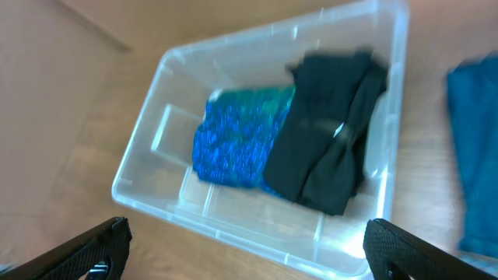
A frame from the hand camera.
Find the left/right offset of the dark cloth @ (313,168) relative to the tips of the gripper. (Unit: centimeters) 7.3 cm to the right
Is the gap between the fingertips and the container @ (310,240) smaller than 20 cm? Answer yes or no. no
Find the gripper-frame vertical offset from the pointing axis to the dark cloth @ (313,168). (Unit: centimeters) 7.3 cm down
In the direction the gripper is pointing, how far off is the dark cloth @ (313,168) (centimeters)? 16.7 cm
